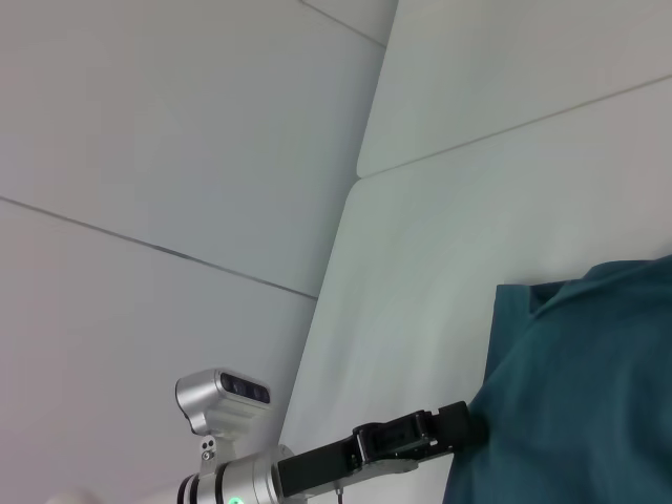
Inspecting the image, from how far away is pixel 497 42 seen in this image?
664 millimetres

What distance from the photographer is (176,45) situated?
2.652 ft

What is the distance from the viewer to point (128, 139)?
787 millimetres

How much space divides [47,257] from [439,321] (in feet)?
1.532

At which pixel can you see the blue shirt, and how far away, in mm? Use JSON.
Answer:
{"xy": [578, 399], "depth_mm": 414}

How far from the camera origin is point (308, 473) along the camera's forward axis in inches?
17.51

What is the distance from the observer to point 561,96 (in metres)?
0.548

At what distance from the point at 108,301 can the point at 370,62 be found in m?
0.493

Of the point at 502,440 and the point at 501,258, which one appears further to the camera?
the point at 501,258

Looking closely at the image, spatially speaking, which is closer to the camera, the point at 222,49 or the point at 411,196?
the point at 411,196

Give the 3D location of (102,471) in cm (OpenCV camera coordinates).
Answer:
(-29.4, 26.6, 78.8)

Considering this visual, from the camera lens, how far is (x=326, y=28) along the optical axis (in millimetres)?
898

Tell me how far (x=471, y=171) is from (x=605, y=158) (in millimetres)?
166

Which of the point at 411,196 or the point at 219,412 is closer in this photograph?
the point at 219,412

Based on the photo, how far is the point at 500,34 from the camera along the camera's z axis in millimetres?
662

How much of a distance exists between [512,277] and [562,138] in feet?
0.400

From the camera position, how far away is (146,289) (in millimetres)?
801

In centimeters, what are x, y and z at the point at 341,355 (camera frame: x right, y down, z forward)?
(-0.1, 12.0, 75.8)
